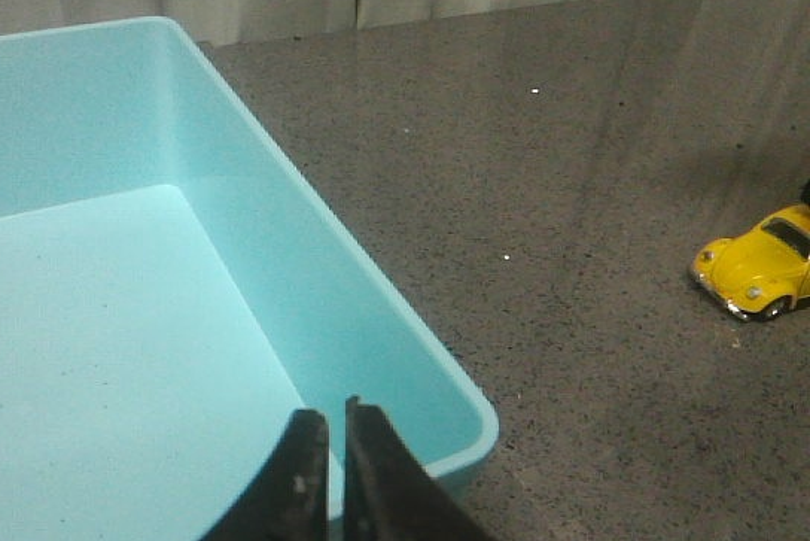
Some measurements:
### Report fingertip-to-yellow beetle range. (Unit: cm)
35.0 cm

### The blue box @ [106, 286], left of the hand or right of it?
left

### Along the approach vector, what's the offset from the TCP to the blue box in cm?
25.4 cm

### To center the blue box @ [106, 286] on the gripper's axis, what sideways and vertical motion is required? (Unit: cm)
left by 11.2 cm and down by 5.9 cm

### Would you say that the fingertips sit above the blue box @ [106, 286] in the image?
no

